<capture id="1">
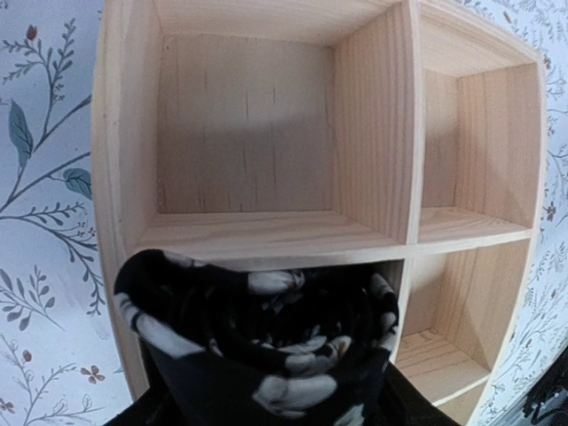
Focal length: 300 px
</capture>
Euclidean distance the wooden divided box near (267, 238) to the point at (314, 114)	5.9 cm.
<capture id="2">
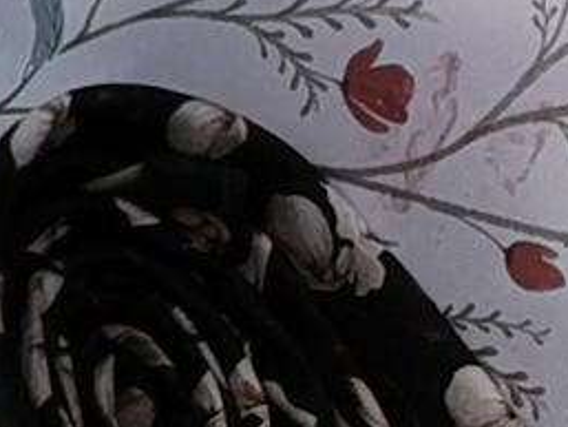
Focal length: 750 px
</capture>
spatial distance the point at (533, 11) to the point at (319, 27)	3.1 cm.
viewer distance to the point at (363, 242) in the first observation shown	8.2 cm.
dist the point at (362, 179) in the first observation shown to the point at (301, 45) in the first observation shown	6.0 cm.
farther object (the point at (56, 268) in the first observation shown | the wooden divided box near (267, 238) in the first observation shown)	The point at (56, 268) in the first observation shown.
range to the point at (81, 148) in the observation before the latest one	10.0 cm.
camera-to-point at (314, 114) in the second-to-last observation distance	11.7 cm.
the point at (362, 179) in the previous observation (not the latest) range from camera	10.3 cm.
